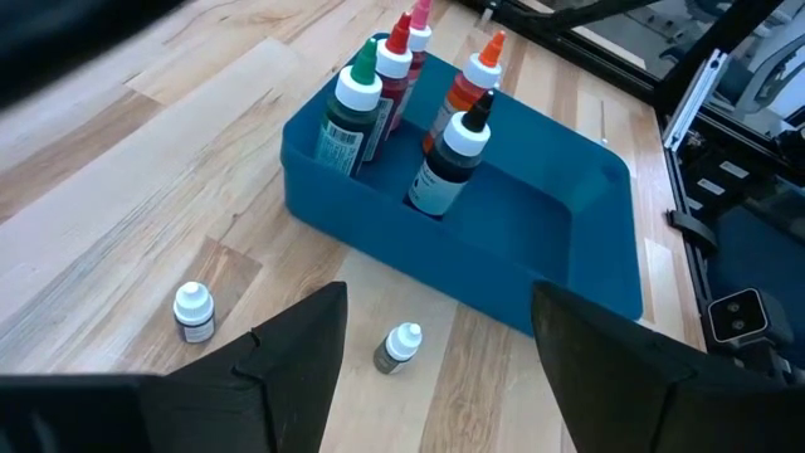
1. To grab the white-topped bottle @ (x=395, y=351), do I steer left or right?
left
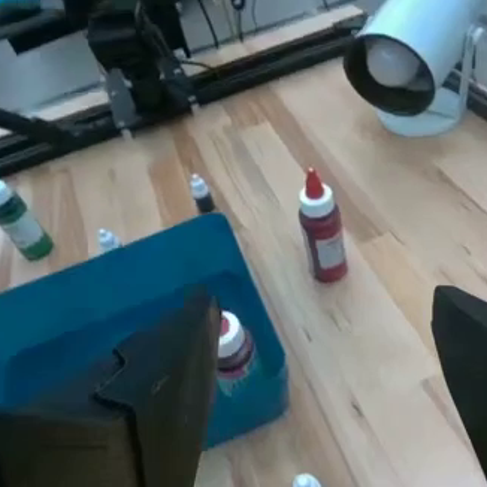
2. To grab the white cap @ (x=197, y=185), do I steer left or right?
left
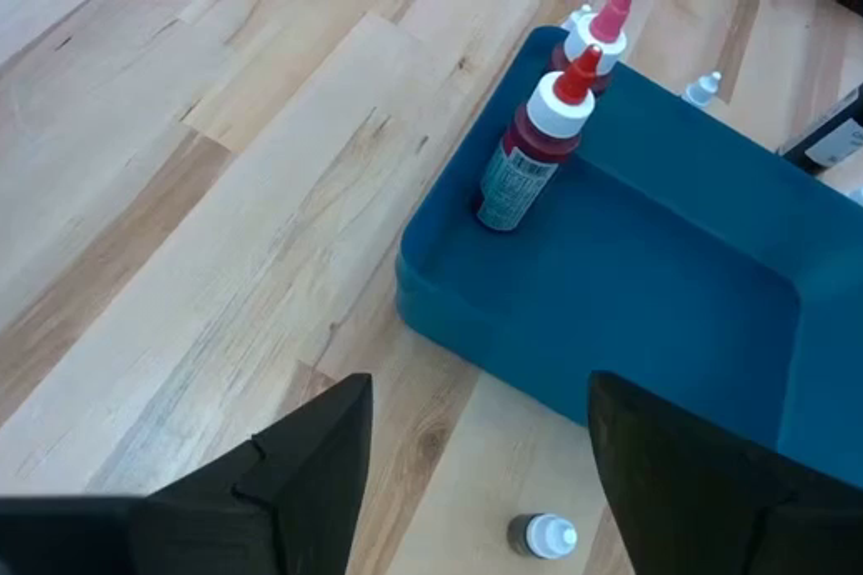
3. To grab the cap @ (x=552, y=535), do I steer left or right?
right
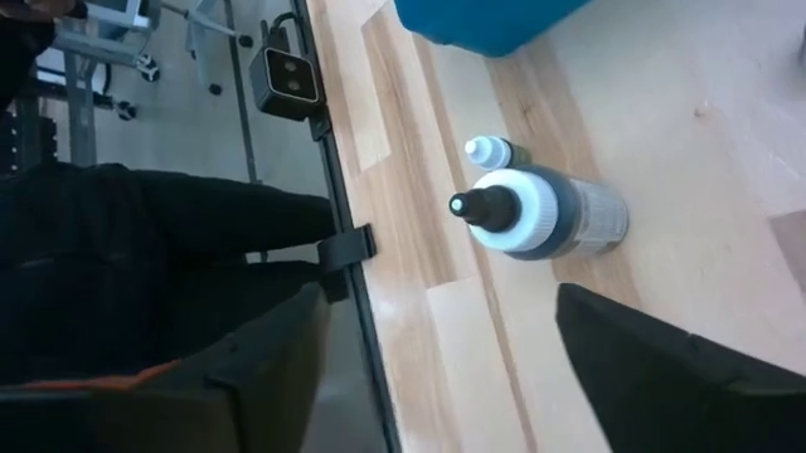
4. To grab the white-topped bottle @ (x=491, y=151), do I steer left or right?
right
